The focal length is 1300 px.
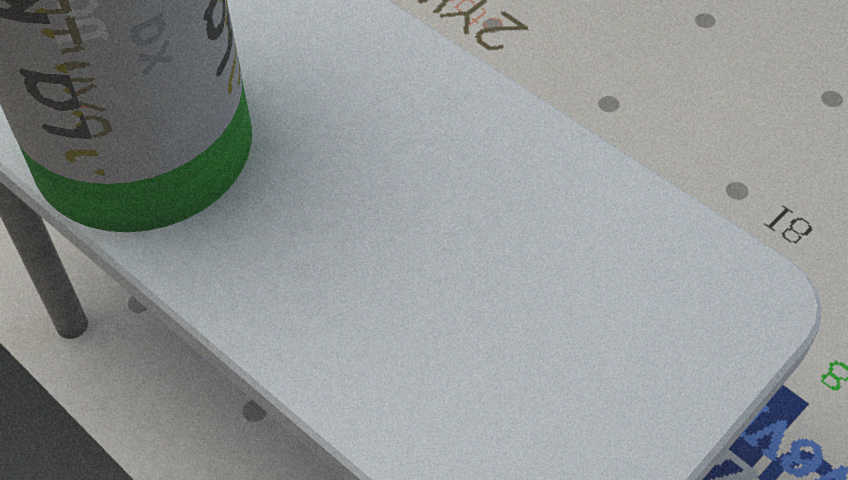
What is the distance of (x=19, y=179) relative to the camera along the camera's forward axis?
247mm

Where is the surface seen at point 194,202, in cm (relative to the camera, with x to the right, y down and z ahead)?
(-4.2, -0.7, 23.9)

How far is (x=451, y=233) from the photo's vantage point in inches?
9.36

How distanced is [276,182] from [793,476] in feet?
0.500

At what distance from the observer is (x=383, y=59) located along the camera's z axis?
0.263 meters

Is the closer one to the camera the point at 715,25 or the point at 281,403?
the point at 281,403

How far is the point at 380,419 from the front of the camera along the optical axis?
0.216m

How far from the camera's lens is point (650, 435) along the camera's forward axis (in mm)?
214

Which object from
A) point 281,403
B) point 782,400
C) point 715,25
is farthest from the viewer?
point 715,25

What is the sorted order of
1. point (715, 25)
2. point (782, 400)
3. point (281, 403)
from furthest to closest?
point (715, 25) → point (782, 400) → point (281, 403)

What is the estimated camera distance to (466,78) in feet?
0.850

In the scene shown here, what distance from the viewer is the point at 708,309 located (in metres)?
0.227

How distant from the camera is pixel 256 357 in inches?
8.81

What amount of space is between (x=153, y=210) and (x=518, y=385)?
2.89 inches

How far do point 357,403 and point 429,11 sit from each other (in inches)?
8.34

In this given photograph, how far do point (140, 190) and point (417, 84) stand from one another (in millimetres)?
61

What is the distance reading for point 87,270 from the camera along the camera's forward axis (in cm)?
35.2

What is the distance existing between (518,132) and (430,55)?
27 mm

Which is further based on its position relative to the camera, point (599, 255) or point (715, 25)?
point (715, 25)

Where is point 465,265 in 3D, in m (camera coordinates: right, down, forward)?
(0.007, 0.005, 0.234)

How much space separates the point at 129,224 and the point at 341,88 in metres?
0.051

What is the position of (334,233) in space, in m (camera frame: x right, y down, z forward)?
(-0.016, -0.001, 0.238)
